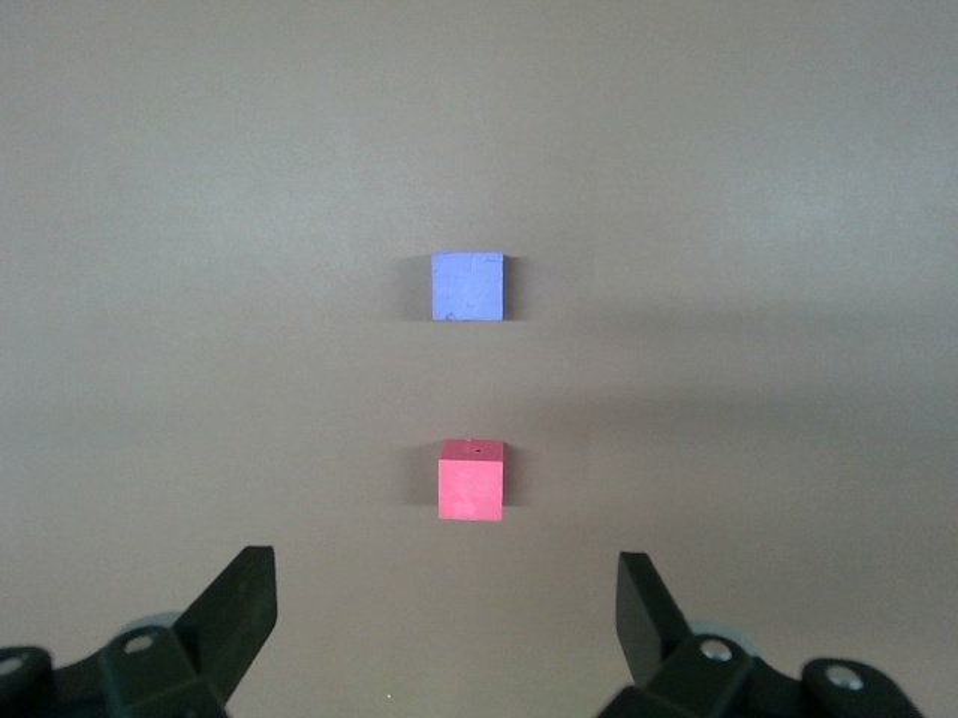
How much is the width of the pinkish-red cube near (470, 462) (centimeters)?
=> 5.9 cm
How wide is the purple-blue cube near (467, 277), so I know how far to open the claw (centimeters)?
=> 6.0 cm
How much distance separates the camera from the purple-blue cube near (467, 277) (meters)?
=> 0.505 m
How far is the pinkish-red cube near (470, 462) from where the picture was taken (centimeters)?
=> 53.6 cm
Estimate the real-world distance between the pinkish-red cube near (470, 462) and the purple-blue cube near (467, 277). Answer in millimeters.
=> 169 mm
